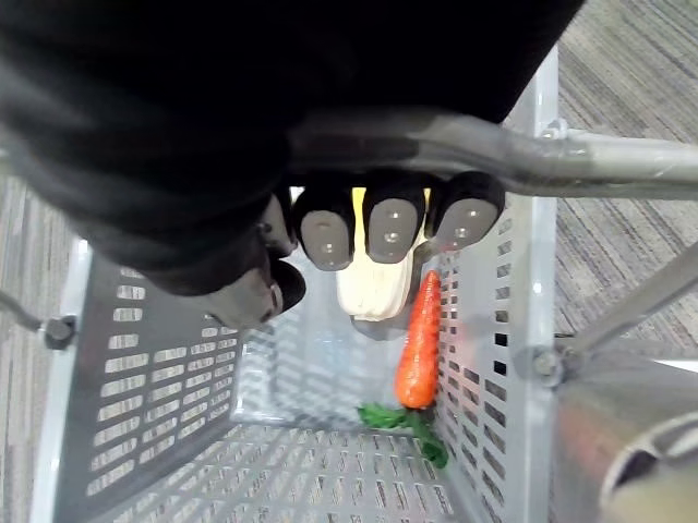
Q1. The basket handle at (589,163) and the point at (316,452): which is further from the camera? Reply in plain English.
A1. The point at (316,452) is the farther one.

Q2. ok so the point at (248,338) and the point at (610,174), which one is further away from the camera in this shot
Reply in plain English.
A2. The point at (248,338) is the more distant one.

Q3. does the point at (315,425) sit closer to the lens than the point at (249,307) does
Return a boolean.
A3. False

Q4. Estimate, in the real 3D scene, the distance from the basket handle at (589,163) to the point at (256,280). Reply in plain English.
A4. That's roughly 7.6 centimetres.

